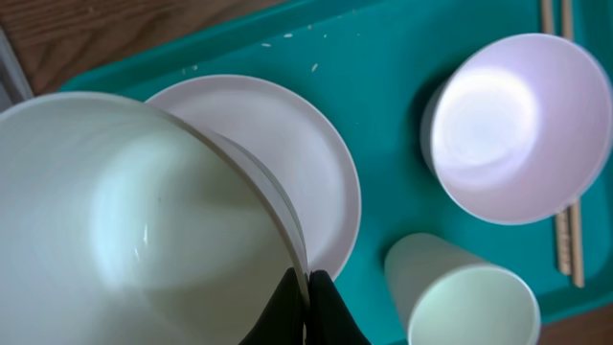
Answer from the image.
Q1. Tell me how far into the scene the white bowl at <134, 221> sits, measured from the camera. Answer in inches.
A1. 5.2 in

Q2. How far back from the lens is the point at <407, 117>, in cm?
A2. 23.7 cm

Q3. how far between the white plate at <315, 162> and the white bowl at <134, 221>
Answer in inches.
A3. 5.2 in

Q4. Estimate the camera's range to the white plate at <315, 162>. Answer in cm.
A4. 23.2 cm

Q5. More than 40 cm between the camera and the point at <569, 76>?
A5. no

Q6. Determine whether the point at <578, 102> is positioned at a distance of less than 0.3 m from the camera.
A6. yes

